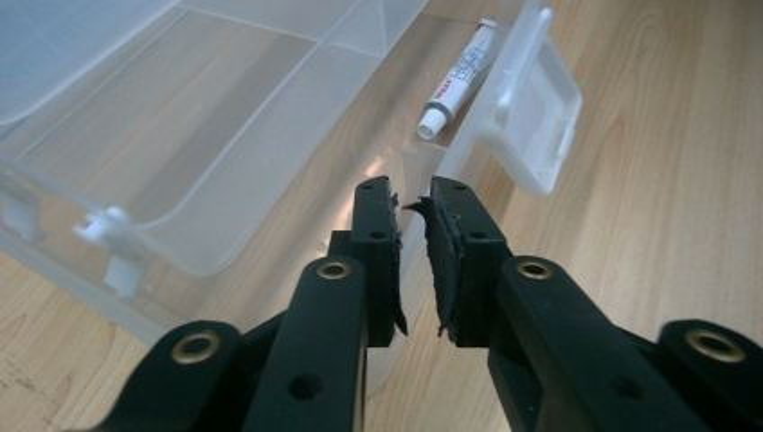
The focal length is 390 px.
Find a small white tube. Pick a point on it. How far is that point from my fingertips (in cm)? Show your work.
Where the fingertips would meet: pixel (416, 223), depth ≈ 11.2 cm
Small white tube: pixel (457, 80), depth ≈ 26.6 cm
Forward = object depth − fingertip depth = 26.6 − 11.2 = 15.4 cm
Right of the fingertips ≈ 4.2 cm
Down from the fingertips ≈ -9.5 cm
Distance = √(forward² + right² + down²) = √(15.4² + 4.2² + (-9.5)²) = 18.6 cm
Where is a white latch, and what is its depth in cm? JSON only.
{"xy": [540, 116], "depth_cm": 18.9}
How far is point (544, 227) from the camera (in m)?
0.228
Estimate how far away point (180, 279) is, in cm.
23.6
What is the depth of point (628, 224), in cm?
22.3
